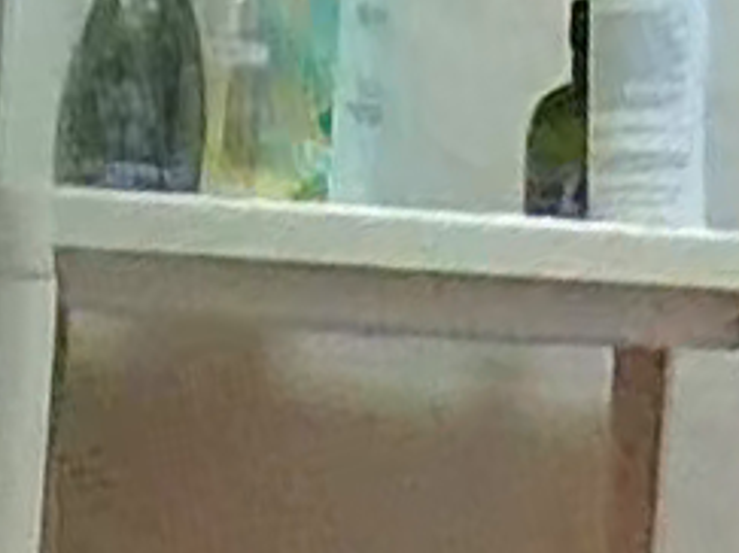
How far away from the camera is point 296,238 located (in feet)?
2.678

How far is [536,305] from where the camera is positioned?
0.830 meters

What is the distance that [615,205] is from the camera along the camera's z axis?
868mm

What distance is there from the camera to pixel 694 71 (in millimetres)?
880

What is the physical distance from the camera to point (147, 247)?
0.809 metres

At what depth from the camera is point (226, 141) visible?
2.915ft

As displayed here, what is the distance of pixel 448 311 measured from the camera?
86.5 centimetres

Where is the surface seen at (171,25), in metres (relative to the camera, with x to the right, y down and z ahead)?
(-0.087, -0.110, 0.836)

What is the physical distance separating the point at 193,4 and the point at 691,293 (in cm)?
25.0

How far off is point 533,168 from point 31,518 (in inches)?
12.60

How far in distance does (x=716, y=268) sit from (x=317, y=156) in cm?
20.3

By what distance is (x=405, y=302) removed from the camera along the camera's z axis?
2.783ft

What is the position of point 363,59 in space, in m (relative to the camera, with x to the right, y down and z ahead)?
(-0.003, -0.108, 0.953)

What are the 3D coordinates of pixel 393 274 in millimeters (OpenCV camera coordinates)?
(10, -1, 826)

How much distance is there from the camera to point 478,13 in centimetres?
101.5

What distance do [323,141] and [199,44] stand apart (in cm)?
9.9
